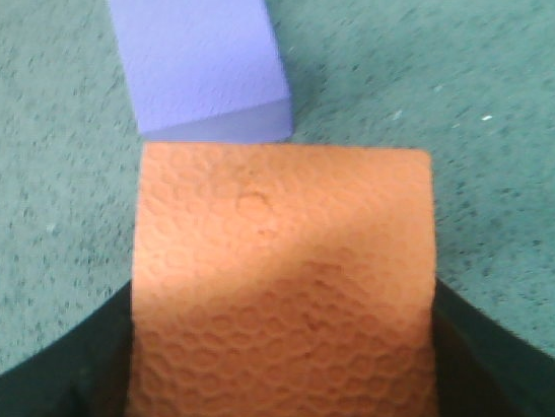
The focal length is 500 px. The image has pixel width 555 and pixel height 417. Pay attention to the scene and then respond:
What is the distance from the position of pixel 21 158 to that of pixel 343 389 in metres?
0.219

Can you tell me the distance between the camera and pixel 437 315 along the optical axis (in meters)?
0.095

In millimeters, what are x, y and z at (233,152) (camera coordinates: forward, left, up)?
(101, 9, 11)

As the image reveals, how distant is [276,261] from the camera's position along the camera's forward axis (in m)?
0.097

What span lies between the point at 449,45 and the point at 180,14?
0.450 ft

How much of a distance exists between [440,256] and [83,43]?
8.27 inches

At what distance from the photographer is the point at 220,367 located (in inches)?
3.70

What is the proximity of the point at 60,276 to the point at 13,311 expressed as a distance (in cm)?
2.7

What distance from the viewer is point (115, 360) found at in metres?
0.084

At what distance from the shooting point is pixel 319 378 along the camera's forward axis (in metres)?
0.095

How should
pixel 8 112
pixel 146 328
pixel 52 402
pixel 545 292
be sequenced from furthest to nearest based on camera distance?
1. pixel 8 112
2. pixel 545 292
3. pixel 146 328
4. pixel 52 402

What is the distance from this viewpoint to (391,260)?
0.099 m

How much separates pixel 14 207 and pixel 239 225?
0.639 feet

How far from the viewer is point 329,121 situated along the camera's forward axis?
0.809ft

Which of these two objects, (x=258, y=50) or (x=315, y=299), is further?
(x=258, y=50)

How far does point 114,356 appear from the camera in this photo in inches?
3.28

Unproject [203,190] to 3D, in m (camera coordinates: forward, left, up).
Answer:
(0.099, 0.015, 0.004)

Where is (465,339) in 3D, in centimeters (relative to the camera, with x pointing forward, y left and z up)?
(8.5, -3.2, -2.2)

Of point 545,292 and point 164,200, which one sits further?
point 545,292

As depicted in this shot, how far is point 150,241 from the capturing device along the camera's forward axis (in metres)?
0.097

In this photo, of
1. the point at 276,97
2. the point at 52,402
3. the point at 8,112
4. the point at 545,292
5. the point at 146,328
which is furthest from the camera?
the point at 8,112

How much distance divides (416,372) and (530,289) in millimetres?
165

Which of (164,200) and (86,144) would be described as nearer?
(164,200)
